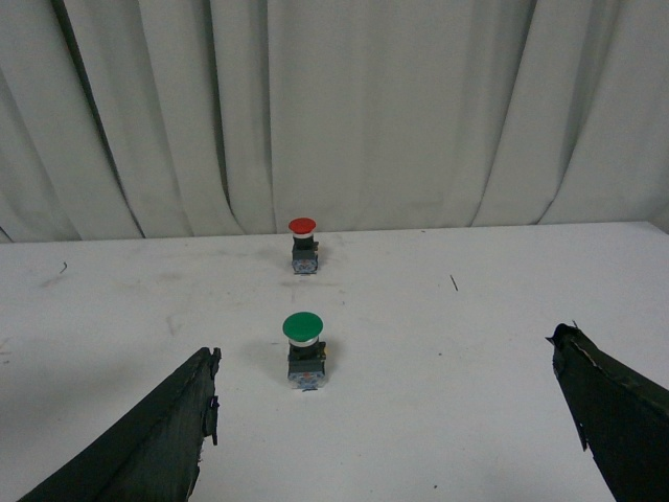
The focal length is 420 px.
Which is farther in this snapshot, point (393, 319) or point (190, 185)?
point (190, 185)

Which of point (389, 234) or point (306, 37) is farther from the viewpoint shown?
point (389, 234)

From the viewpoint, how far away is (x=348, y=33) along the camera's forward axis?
52.1 centimetres

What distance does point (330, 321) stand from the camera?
515 millimetres

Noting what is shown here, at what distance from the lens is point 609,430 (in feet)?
0.273

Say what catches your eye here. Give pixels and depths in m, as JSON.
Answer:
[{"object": "green button", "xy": [304, 350], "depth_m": 0.395}]

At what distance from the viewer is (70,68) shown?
545 millimetres

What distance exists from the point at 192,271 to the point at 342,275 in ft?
0.737

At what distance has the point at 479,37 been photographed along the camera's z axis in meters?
0.533

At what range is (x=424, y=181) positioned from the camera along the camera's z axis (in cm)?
65.2

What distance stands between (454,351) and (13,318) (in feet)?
1.832

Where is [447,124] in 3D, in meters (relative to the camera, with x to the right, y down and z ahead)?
(0.161, -0.188, 0.596)

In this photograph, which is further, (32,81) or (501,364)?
(32,81)

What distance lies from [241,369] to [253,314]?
9.5 centimetres

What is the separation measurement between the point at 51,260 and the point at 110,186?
15.5 centimetres

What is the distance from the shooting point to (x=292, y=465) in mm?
353

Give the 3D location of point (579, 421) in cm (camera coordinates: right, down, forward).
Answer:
(5.5, 3.7, 9.2)

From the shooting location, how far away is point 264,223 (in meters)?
0.702
